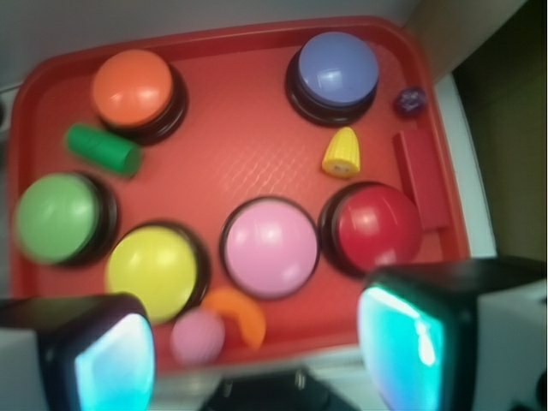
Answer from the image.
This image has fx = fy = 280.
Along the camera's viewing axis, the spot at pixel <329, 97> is 23.7 cm out.
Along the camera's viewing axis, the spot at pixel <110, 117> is 23.9 cm out.
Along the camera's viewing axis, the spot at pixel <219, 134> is 26.5 cm out.
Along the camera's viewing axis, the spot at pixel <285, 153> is 26.3 cm out.
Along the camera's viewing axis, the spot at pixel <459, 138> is 27.6 cm out.
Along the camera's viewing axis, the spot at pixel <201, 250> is 24.1 cm out.
